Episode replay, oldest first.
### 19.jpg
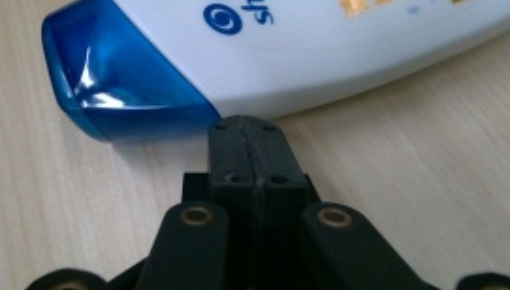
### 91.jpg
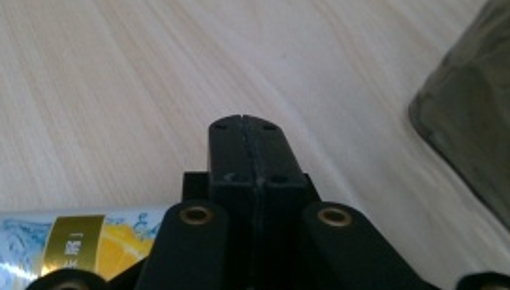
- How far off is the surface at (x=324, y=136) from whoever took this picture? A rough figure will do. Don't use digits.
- Fifteen centimetres
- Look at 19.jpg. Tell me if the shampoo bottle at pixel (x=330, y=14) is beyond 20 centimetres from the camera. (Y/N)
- N
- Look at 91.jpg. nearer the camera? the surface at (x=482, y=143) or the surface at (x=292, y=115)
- The surface at (x=482, y=143)
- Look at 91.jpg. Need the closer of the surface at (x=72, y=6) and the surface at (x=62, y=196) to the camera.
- The surface at (x=62, y=196)
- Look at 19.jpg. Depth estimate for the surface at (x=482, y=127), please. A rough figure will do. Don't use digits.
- Twelve centimetres
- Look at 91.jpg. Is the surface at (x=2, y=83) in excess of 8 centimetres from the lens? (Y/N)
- Y
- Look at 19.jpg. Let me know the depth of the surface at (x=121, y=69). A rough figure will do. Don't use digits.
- Ten centimetres
